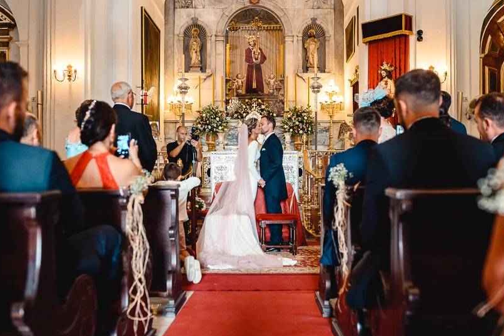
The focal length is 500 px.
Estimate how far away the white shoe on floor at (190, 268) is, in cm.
563.7
